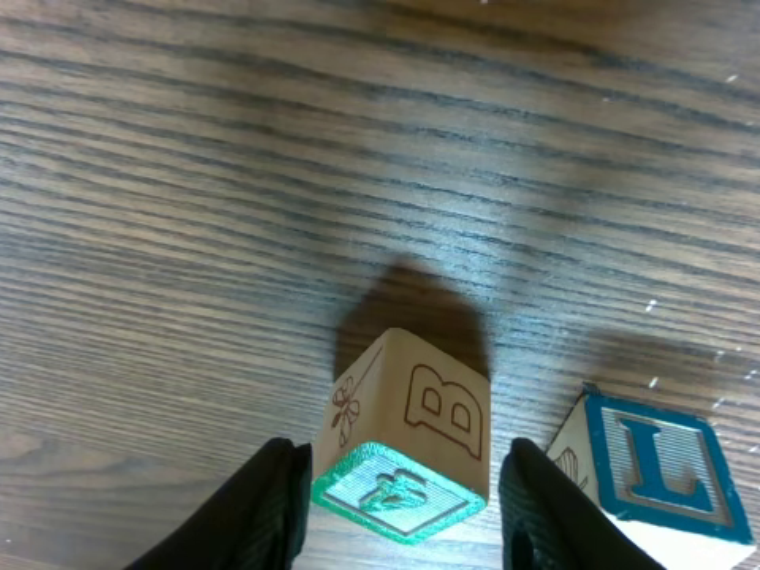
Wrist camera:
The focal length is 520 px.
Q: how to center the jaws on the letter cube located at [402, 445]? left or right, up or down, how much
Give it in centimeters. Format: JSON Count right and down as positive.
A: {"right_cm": 0.4, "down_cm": -0.4}
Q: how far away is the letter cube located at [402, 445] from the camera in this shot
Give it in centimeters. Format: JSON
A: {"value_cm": 9.5}
